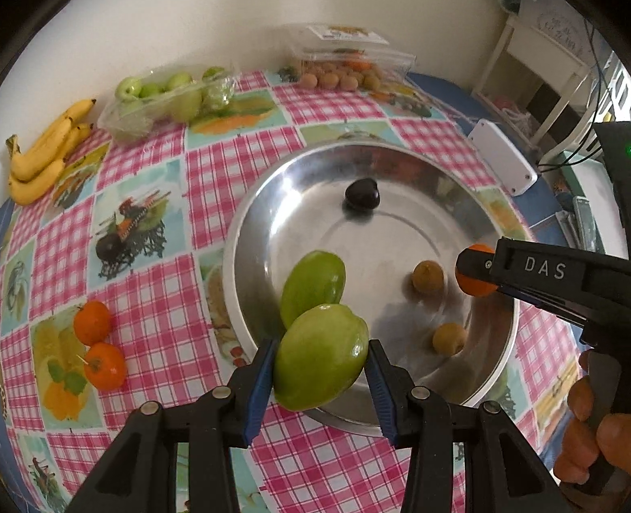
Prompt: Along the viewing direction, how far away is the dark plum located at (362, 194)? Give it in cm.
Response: 19.4 cm.

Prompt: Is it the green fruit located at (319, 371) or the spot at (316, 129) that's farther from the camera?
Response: The spot at (316, 129).

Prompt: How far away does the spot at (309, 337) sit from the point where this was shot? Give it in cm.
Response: 9.6 cm.

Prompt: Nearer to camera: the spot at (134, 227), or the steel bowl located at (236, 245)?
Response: The steel bowl located at (236, 245).

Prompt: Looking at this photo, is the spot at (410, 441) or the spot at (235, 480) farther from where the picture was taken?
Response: The spot at (235, 480).

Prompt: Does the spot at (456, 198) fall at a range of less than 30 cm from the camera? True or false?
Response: True.

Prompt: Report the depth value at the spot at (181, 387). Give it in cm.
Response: 13.7 cm.

